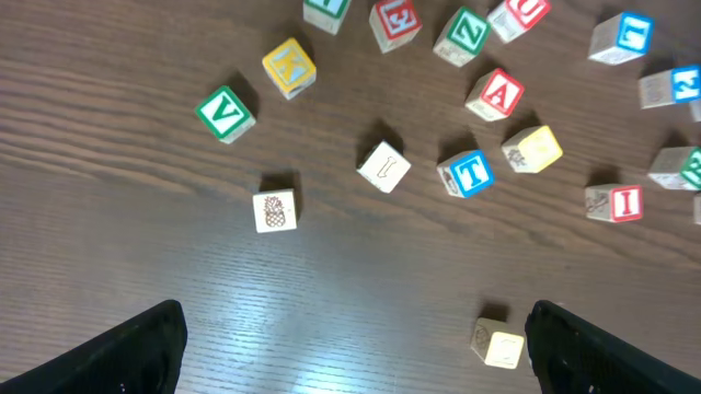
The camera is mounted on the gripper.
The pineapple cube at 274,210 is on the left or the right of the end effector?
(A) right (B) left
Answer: (B)
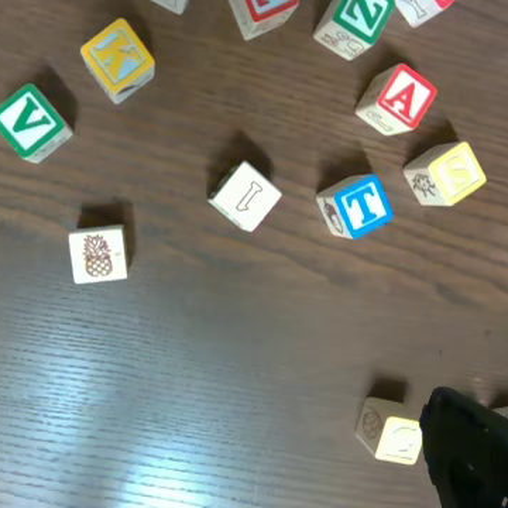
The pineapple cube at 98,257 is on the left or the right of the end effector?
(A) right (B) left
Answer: (B)
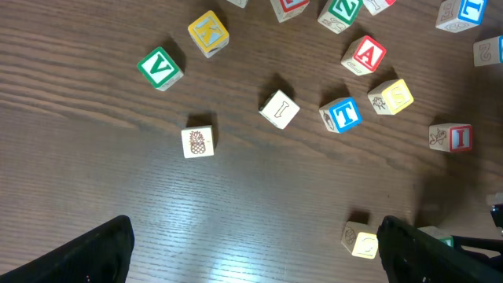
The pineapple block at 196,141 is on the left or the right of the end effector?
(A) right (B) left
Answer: (B)
